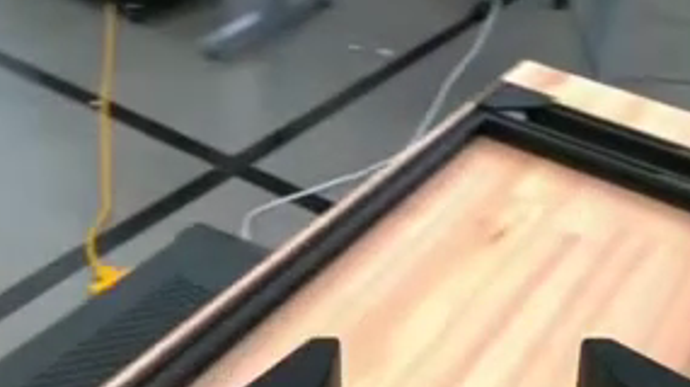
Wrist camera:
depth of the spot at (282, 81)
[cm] 274.6 centimeters or so.
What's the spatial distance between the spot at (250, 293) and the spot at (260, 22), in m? My estimate is 2.567 meters.
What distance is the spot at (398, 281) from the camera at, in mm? 570 millimeters, roughly.
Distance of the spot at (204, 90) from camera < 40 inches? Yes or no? No.
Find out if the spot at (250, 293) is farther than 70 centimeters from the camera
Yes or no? No.
